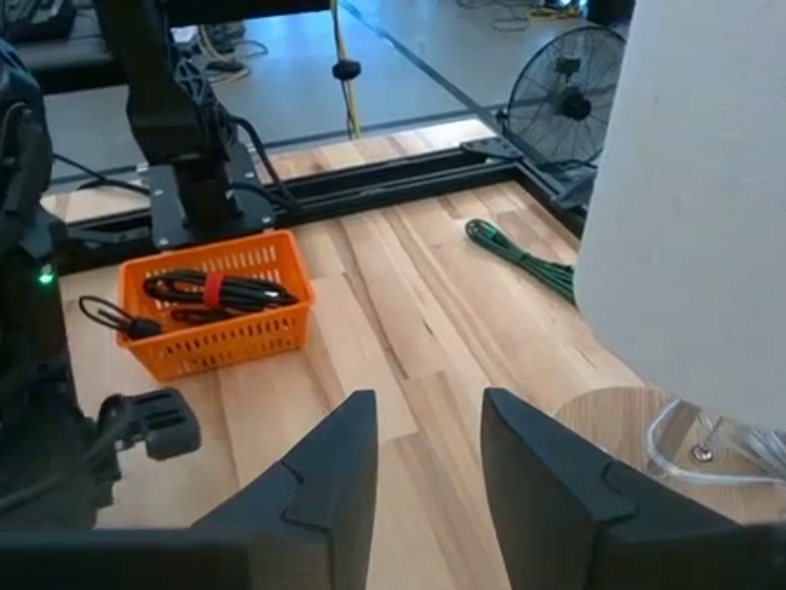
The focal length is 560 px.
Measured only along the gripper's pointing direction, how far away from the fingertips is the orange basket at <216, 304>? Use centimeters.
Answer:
I'd say 35.0 cm.
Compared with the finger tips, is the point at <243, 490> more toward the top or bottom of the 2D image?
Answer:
The point at <243, 490> is closer to the bottom edge than the finger tips.
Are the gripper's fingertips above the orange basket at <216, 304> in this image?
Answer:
No.
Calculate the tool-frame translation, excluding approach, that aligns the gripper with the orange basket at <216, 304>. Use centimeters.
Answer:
It's 15.0 cm to the left and 10.1 cm down.
